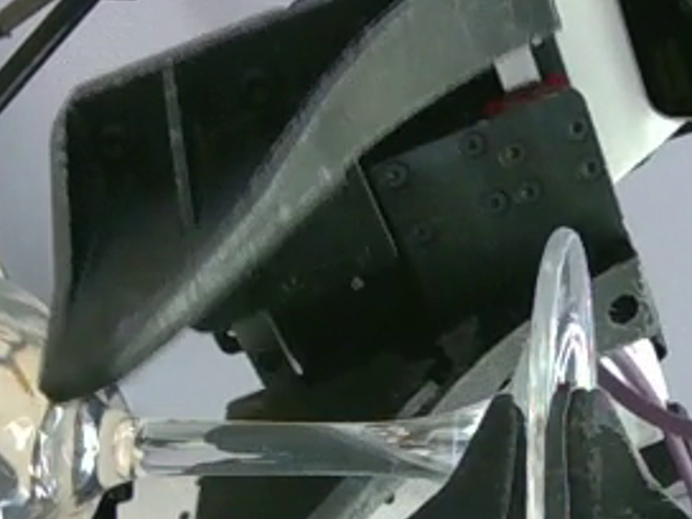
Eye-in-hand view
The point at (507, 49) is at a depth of 0.219 meters.
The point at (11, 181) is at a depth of 0.919 meters.
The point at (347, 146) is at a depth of 0.204 meters.
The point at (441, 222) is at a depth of 0.244 meters.
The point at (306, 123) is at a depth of 0.202 meters.
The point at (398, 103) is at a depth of 0.210 meters.
